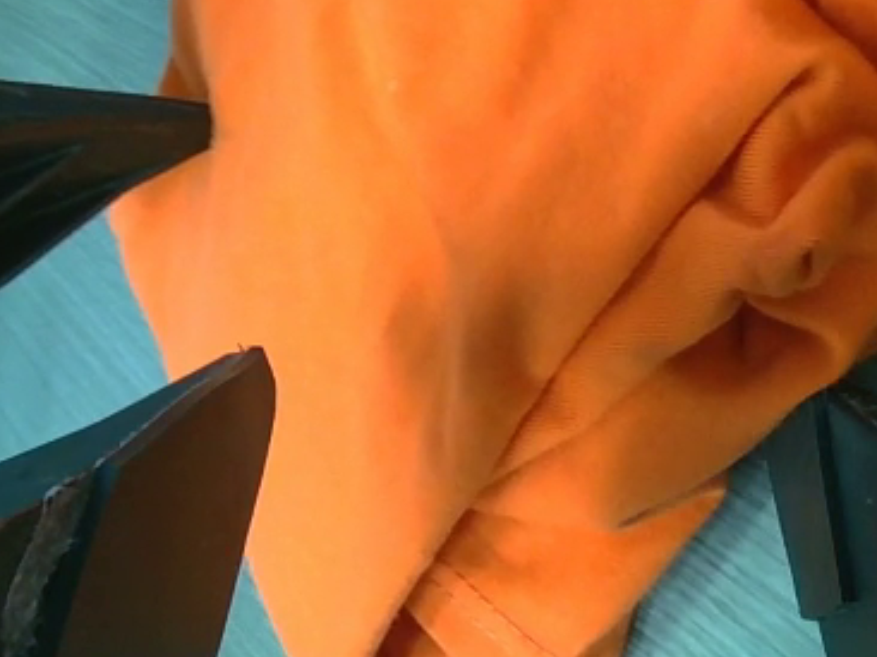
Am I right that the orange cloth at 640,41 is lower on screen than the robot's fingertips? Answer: No
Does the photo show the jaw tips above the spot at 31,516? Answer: Yes
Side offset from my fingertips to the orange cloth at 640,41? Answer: Right by 1.6 cm
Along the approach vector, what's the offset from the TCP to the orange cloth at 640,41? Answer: 1.9 cm
